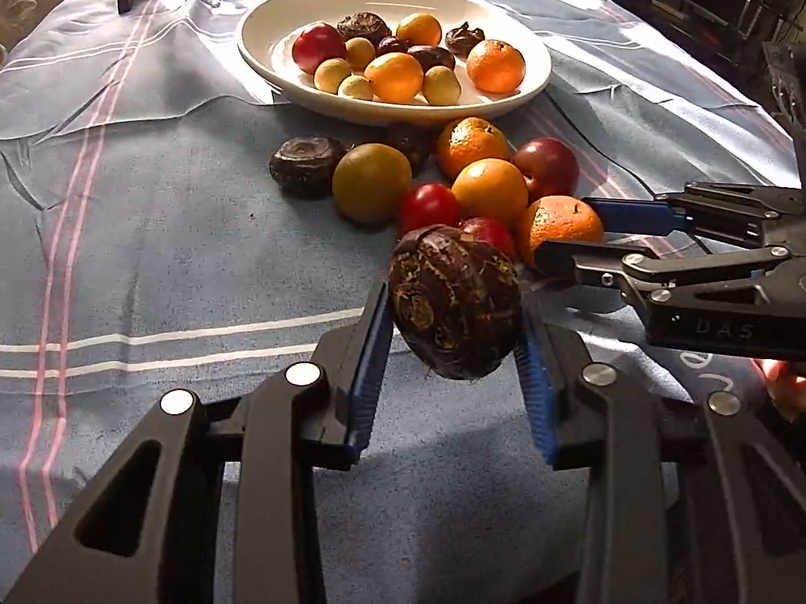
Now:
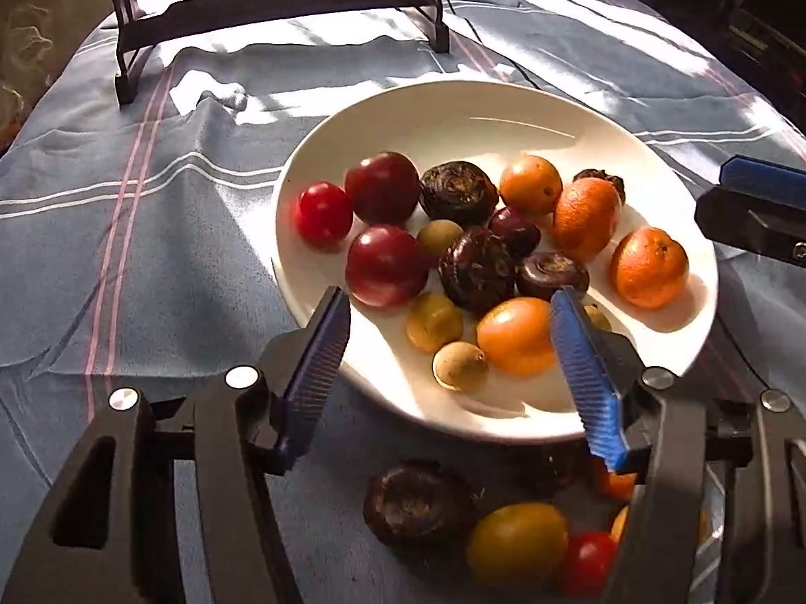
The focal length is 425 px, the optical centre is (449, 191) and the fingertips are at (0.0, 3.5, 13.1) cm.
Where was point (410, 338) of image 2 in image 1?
[316, 84]
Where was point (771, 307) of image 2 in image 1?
[617, 118]
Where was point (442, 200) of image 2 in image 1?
[353, 30]
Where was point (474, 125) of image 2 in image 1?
[381, 7]
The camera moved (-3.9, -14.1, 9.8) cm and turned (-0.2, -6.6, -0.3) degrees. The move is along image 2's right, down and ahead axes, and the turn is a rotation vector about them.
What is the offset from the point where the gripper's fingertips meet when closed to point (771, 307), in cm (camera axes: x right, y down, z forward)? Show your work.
In image 1: (617, 118)
Lens distortion: too large to triangulate
Estimated depth ≈ 22.1 cm
Right of the camera ≈ 22.2 cm
Down from the camera ≈ 8.0 cm
From the fingertips = (right, down, depth) - fingertips = (22.2, 8.0, 22.1) - (0.0, 3.5, 13.1) = (22.2, 4.5, 9.0) cm
Between the fingers? no
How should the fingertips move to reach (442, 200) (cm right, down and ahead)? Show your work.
In image 1: (353, 30)
Lens distortion: too large to triangulate
Estimated depth ≈ 23.3 cm
Right of the camera = (x - centre x) · depth / focal length = (442 - 449) · 23.3 / 425 = -0.4 cm
Down from the camera = (y - centre y) · depth / focal length = (200 - 191) · 23.3 / 425 = 0.5 cm
From the fingertips = (right, down, depth) - fingertips = (-0.4, 0.5, 23.3) - (0.0, 3.5, 13.1) = (-0.4, -3.0, 10.2) cm
Between the fingers? no
